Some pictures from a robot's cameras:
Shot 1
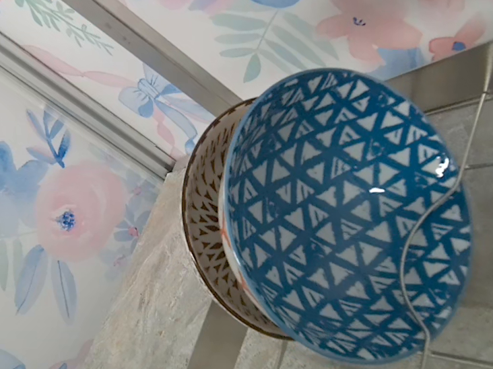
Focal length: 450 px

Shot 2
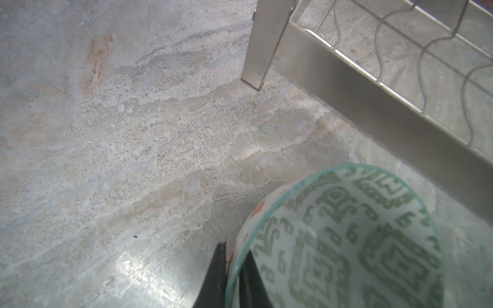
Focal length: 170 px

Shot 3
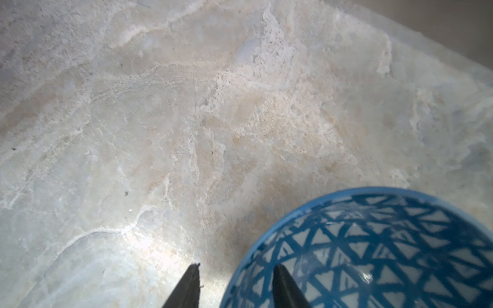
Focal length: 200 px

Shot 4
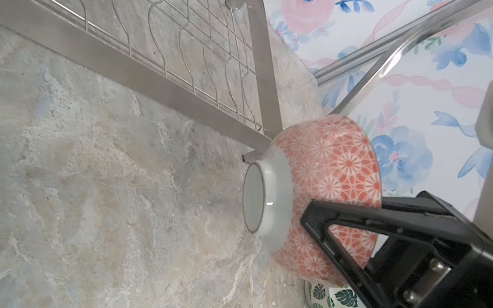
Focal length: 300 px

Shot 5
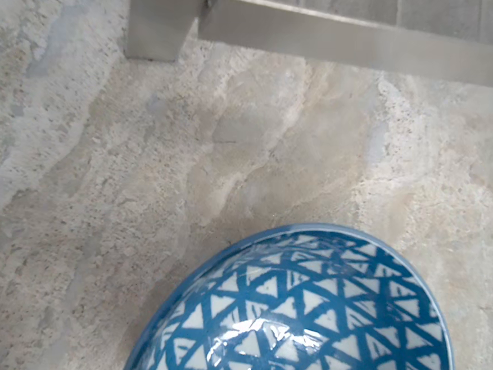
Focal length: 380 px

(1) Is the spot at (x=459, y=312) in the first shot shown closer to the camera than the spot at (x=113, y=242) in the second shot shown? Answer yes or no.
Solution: no
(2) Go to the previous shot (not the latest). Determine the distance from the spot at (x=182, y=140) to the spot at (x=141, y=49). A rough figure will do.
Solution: ~4 inches
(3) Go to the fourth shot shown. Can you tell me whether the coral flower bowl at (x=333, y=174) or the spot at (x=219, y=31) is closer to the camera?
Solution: the coral flower bowl at (x=333, y=174)
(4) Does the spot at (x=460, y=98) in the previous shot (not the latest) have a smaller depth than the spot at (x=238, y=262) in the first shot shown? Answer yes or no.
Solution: no
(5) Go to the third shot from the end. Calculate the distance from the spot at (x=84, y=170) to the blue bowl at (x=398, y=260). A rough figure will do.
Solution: ~8 inches
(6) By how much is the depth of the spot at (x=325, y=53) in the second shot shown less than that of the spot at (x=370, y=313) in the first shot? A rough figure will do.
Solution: 5 inches
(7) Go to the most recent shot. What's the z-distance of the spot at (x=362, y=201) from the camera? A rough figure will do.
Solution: ~7 inches
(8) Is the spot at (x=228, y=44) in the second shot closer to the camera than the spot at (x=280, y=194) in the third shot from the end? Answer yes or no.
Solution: no
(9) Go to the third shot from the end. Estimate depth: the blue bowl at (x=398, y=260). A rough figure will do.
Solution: ~4 inches
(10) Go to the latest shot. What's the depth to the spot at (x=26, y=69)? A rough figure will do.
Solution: ~5 inches
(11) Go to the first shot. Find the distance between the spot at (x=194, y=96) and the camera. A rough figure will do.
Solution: ~12 inches
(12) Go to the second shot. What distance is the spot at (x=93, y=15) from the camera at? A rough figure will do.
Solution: ~6 inches
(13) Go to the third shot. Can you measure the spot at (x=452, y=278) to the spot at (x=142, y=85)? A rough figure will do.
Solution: ~8 inches
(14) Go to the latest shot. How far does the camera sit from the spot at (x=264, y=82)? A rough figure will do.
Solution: ~7 inches
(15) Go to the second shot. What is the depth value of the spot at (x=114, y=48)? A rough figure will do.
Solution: ~6 inches
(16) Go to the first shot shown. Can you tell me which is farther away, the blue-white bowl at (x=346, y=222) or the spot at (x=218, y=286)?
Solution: the blue-white bowl at (x=346, y=222)
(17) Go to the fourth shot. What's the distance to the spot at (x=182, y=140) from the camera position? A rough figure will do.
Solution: ~14 inches
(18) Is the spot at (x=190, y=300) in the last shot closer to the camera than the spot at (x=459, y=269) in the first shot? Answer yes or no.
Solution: yes
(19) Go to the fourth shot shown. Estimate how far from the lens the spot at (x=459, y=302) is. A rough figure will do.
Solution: ~6 inches
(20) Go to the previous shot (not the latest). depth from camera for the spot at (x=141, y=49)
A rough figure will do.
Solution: ~13 inches
